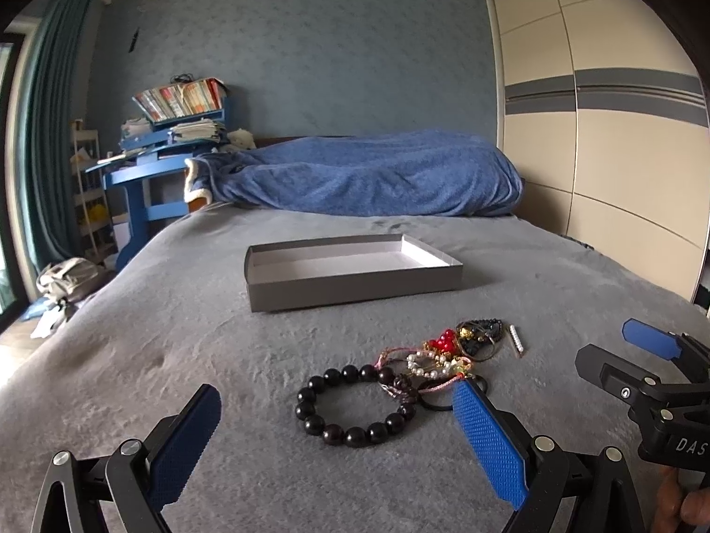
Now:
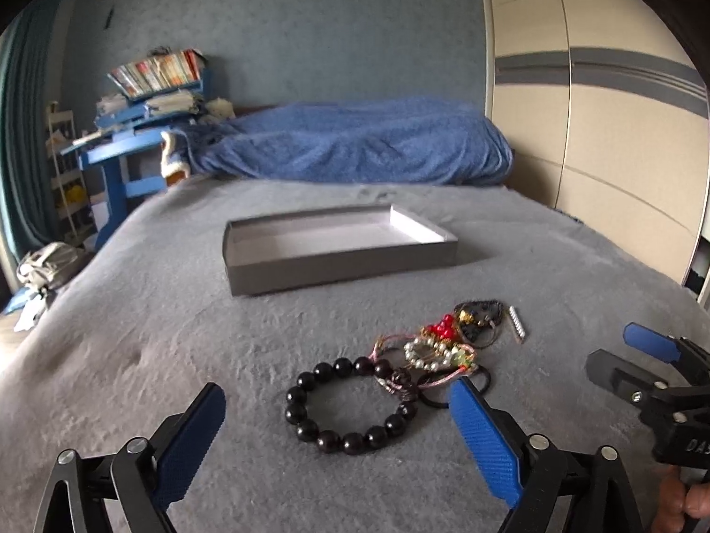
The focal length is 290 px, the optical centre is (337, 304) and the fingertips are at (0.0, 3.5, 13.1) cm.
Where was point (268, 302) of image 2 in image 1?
[284, 318]
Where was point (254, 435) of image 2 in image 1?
[266, 428]
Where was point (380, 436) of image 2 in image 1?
[380, 432]
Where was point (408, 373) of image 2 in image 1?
[408, 379]
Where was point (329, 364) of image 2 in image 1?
[337, 370]
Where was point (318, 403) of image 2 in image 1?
[326, 404]
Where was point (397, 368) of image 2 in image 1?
[399, 374]
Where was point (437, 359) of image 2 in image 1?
[437, 368]
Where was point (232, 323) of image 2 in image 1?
[251, 334]
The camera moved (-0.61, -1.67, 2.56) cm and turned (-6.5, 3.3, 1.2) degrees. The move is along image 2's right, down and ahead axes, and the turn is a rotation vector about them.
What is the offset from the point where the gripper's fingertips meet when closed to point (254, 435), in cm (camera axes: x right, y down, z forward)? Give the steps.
In image 1: (266, 428)
Lens distortion: significant, but it mostly cancels in the depth
Without the rotation = (266, 428) rotated by (6.5, -3.3, -1.2) degrees = (254, 394)
Shift in y = 394 − 435 = -41 px
Pixels from centre = 394 − 304 = 90 px
Depth = (focal length × move down − pixels from centre × move ahead) / shift = (290 × (-1.67) − 90 × 2.56) / (-41) = (-484.3 − 230.4) / (-41) = -714.7 / (-41) = 17.4 cm
Right of the camera ≈ -5.6 cm
Down from the camera ≈ 8.7 cm
From the fingertips = (right, down, depth) − fingertips = (-5.6, 8.7, 17.4) − (0.0, 3.5, 13.1) = (-5.6, 5.2, 4.3) cm
Would closing now pinch that exact spot? no
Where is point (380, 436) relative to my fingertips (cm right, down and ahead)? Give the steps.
In image 1: (380, 432)
Lens distortion: small
Without the rotation = (380, 432) rotated by (6.5, -3.3, -1.2) degrees = (364, 393)
Shift in y = 393 − 436 = -43 px
Pixels from centre = 393 − 304 = 89 px
Depth = (focal length × move down − pixels from centre × move ahead) / shift = (290 × (-1.67) − 89 × 2.56) / (-43) = (-484.3 − 227.84) / (-43) = -712.14 / (-43) = 16.6 cm
Right of the camera ≈ 2.7 cm
Down from the camera ≈ 8.2 cm
From the fingertips = (right, down, depth) − fingertips = (2.7, 8.2, 16.6) − (0.0, 3.5, 13.1) = (2.7, 4.7, 3.5) cm
Would closing now pinch that exact spot? no
